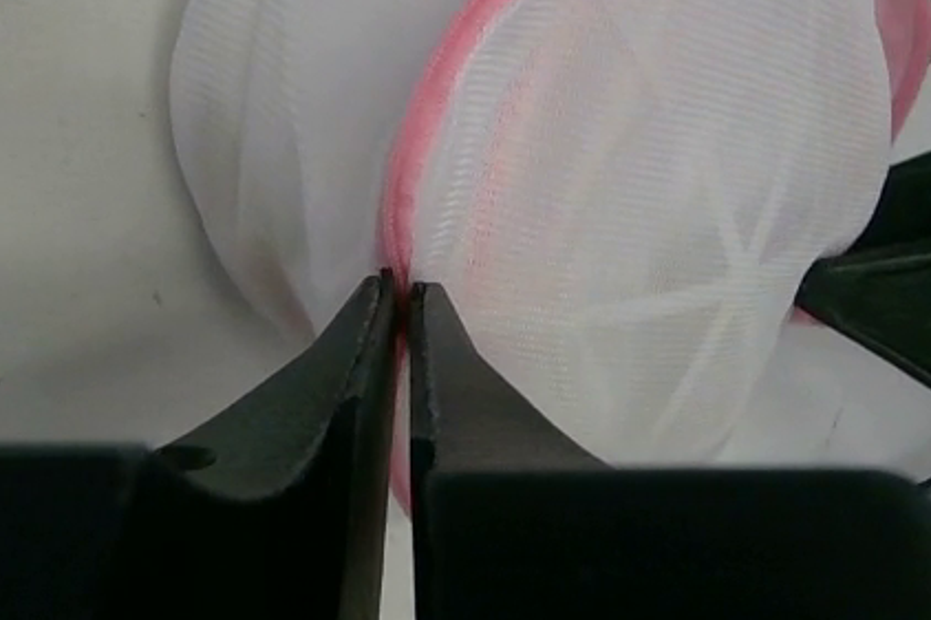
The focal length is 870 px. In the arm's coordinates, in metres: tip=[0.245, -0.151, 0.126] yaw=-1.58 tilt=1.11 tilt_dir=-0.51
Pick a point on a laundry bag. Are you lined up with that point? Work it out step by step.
Laundry bag: pixel (590, 89)
Spot straight below the gripper: (122, 262)
Gap right in the image ≈ 0.039 m
Gap up in the image ≈ 0.039 m
Image right, in the arm's axes = (cos(yaw), sin(yaw)) = (cos(-1.58), sin(-1.58)) = (-0.009, -1.000)
Image up, in the arm's axes = (-sin(yaw), cos(yaw)) = (1.000, -0.009)
Move = gap right * image right + gap up * image up = 0.039 * (-0.009, -1.000) + 0.039 * (1.000, -0.009) = (0.039, -0.039) m
Target = tip + move = (0.245, -0.151) + (0.039, -0.039) = (0.284, -0.190) m
Distance to move = sqrt(0.039^2 + (-0.039)^2) = 0.055 m
Lined up (within 0.02 m)? 0.055 >= 0.02, so no
